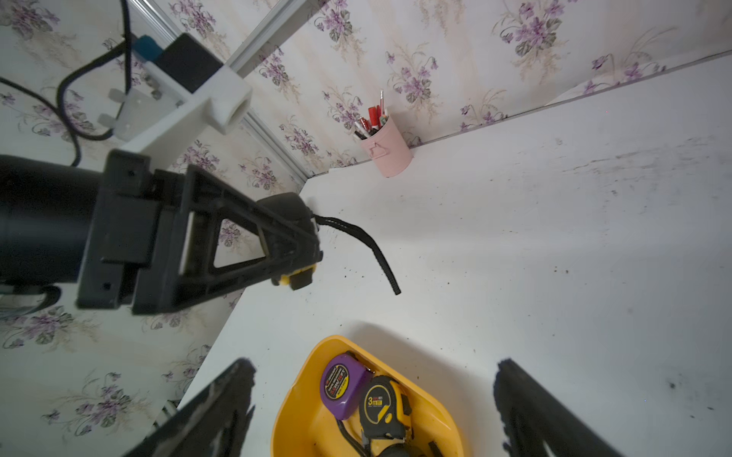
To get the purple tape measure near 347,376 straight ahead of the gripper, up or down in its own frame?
down

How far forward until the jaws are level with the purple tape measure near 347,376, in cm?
about 17.3 cm

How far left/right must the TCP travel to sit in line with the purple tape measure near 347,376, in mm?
left 32 mm

